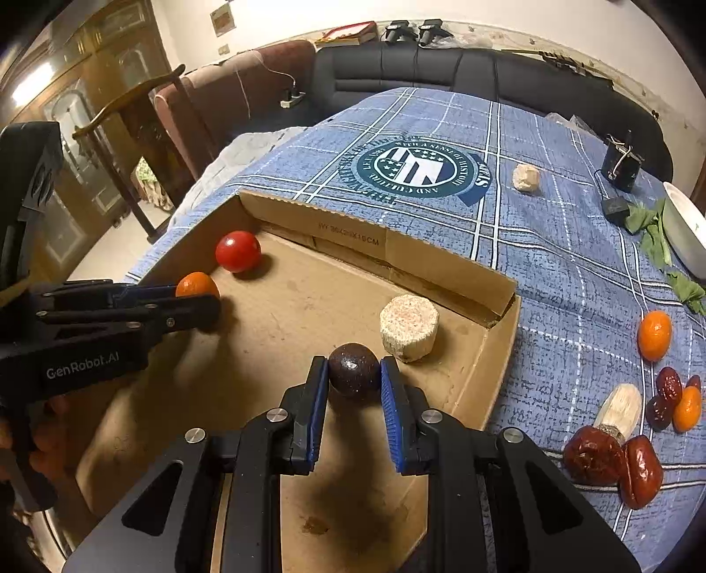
Operator: How far does the spot at (431, 118) lie from the point of view of this shot? Measure in millimetres. No need to be exact. Digits only.
Robot: 317
Operator: Does the spot at (350, 65) sit beyond the 2000 mm mark from the camera?
Robot: No
Operator: Can you see whether the spot at (222, 180) or the spot at (514, 180) is farther from the camera?
Robot: spot at (222, 180)
Operator: Depth check: which is nearer the camera, the spot at (189, 348) or the spot at (271, 205)?
Robot: spot at (189, 348)
